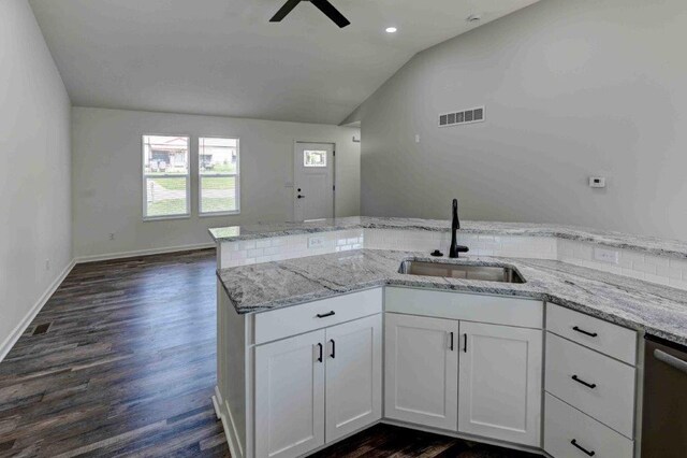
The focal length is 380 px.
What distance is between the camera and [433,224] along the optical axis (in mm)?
2680

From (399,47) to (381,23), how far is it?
92 cm

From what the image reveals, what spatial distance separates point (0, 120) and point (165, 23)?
2.06m

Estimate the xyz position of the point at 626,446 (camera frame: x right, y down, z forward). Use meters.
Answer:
(1.08, 0.83, 1.44)

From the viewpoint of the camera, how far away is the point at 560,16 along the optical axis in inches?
161

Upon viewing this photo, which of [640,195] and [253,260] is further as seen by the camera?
[640,195]

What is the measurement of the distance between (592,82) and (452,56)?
2008 mm

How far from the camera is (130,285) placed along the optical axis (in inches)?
189

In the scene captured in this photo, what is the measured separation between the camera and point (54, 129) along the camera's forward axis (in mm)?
4750

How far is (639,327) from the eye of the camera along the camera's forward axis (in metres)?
1.36

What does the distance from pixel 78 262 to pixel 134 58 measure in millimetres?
3326

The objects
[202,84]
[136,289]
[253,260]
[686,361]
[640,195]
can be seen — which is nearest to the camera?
[686,361]

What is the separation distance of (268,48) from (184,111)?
251cm

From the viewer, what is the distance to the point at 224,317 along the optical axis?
6.67 feet

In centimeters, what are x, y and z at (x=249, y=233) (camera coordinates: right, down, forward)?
(-56, 3, 225)

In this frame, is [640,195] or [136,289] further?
[136,289]

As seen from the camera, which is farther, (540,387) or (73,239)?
(73,239)

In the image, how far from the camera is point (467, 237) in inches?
98.4

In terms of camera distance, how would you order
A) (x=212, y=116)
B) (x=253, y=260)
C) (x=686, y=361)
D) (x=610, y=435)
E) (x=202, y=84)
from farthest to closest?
(x=212, y=116) → (x=202, y=84) → (x=253, y=260) → (x=610, y=435) → (x=686, y=361)

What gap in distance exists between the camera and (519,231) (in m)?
2.40

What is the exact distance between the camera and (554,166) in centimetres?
433

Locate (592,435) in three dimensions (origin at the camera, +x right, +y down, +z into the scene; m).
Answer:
(1.03, 0.85, 1.56)

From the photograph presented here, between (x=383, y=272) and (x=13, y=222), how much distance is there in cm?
320
